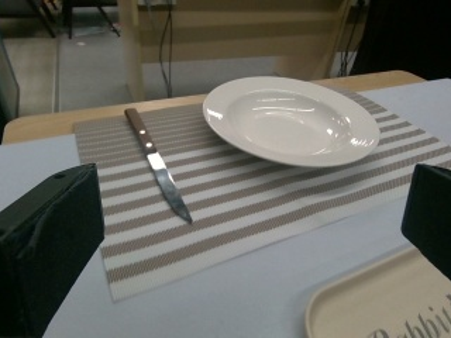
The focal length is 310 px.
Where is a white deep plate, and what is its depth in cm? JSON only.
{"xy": [289, 120], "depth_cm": 41.9}
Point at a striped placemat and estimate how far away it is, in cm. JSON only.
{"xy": [260, 204], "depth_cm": 29.8}
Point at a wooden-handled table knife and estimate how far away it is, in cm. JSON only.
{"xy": [158, 166], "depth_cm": 32.7}
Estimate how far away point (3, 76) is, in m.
1.36
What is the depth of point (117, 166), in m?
0.33
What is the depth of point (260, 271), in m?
0.24
